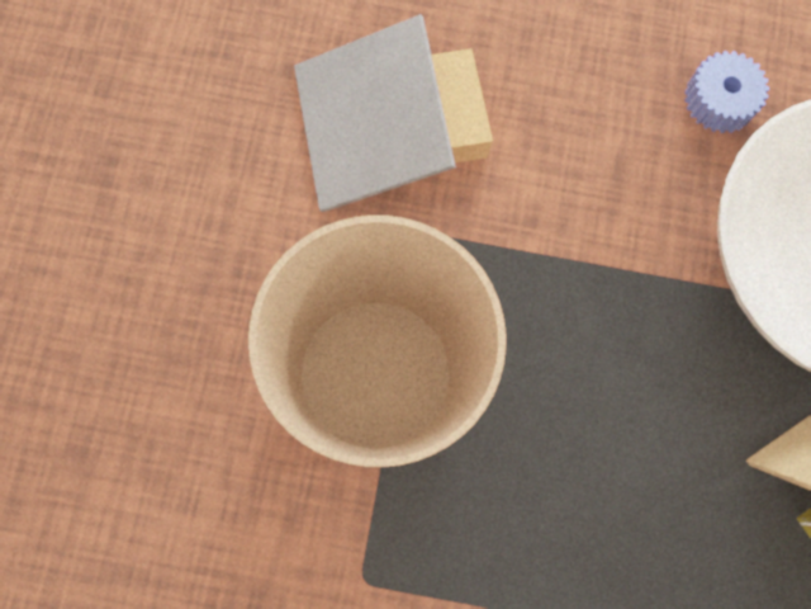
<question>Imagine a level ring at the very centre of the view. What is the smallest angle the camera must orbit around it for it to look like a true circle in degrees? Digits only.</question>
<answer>15</answer>
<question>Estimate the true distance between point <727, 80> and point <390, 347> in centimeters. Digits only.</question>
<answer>26.5</answer>
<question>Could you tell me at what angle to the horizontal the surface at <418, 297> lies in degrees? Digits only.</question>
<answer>81</answer>
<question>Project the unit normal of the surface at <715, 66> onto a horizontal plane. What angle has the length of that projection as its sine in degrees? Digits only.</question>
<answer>1</answer>
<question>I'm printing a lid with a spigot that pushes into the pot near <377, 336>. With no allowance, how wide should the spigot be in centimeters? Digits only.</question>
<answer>11.2</answer>
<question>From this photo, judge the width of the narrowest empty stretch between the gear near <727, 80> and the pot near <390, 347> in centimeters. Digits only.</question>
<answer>20.5</answer>
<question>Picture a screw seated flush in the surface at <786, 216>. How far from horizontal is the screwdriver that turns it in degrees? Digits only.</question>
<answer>86</answer>
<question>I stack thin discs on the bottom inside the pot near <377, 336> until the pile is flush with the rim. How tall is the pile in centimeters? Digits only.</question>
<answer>9.7</answer>
